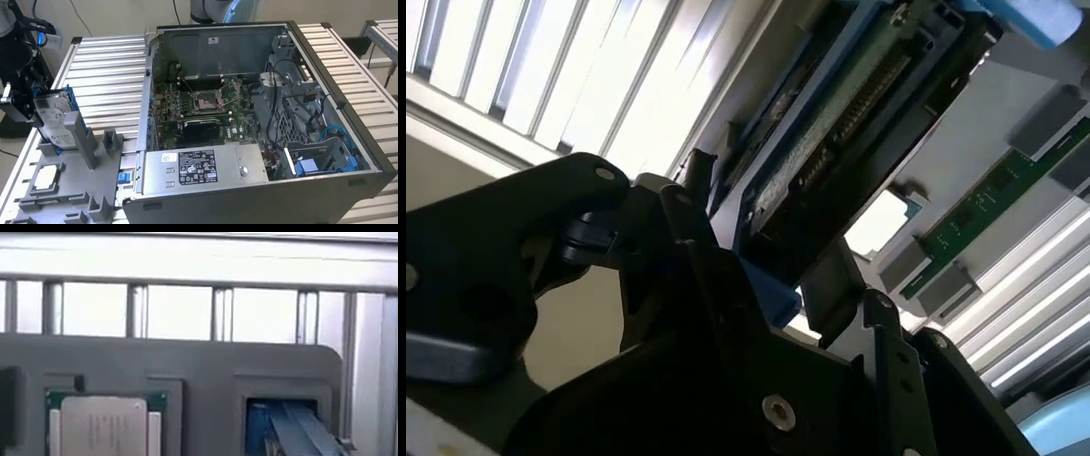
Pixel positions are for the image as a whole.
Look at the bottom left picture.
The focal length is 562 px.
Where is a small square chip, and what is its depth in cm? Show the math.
Pixel: (104, 444)
Edge pixels: (47, 441), (161, 444)
Size in pixels = √((161 - 47)² + (444 - 441)²) = 114 px
Real size ≈ 5.0 cm
Distance from the camera = focal length · real size / size in pixels = 562 · 5.0 / 114 = 24.6 cm
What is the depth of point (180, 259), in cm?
25.7
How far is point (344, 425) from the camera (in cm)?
26.1
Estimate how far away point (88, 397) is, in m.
0.239
